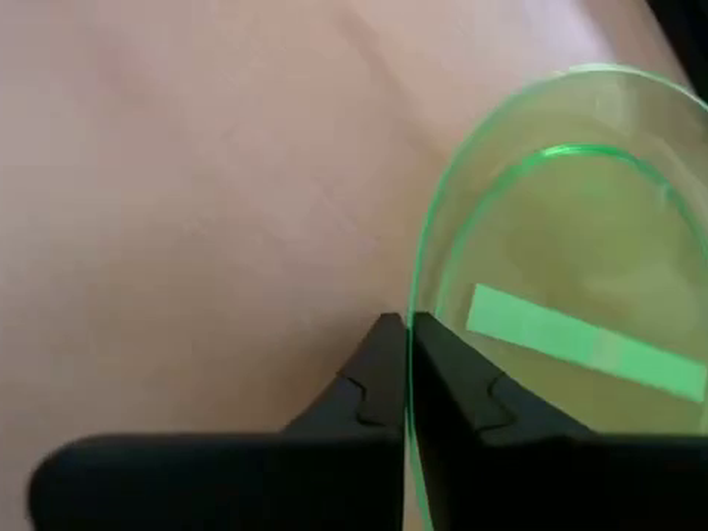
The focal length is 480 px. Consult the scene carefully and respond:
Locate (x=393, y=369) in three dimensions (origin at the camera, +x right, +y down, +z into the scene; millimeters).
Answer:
(6, 17, 76)

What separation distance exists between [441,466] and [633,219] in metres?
0.107

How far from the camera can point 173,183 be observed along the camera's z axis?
3.62 inches

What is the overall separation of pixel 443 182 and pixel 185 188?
0.060 meters

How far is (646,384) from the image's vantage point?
14.3 cm

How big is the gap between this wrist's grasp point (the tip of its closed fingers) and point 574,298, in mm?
56

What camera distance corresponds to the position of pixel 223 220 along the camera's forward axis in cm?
9.5

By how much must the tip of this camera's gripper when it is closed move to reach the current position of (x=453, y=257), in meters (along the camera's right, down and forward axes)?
(0.014, -0.021, 0.009)

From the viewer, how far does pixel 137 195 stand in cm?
8.9

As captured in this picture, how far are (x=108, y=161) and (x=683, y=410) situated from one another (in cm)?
17.5

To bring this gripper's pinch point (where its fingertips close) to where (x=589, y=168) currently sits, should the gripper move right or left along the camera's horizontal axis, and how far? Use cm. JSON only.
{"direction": "right", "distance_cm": 5.7}

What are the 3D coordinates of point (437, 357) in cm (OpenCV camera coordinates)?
(1.4, 1.6, 8.1)

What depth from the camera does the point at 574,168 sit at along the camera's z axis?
135 mm

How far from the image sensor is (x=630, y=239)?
142mm

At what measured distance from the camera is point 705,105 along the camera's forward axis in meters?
0.158

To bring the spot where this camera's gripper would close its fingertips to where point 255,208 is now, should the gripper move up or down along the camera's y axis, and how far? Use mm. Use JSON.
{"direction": "up", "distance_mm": 30}

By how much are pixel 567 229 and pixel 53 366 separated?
4.94 inches

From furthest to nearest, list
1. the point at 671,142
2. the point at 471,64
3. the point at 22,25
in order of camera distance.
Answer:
the point at 671,142, the point at 471,64, the point at 22,25

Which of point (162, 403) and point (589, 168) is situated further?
point (589, 168)

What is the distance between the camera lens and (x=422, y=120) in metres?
0.114

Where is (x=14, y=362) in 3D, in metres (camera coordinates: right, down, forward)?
(-0.058, 0.017, 0.081)

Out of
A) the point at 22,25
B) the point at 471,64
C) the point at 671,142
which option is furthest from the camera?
the point at 671,142

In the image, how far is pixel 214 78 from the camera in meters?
0.095

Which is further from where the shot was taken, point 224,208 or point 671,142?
point 671,142

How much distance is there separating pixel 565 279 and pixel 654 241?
0.039 metres

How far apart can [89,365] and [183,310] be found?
19 millimetres

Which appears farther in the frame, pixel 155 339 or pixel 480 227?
pixel 480 227
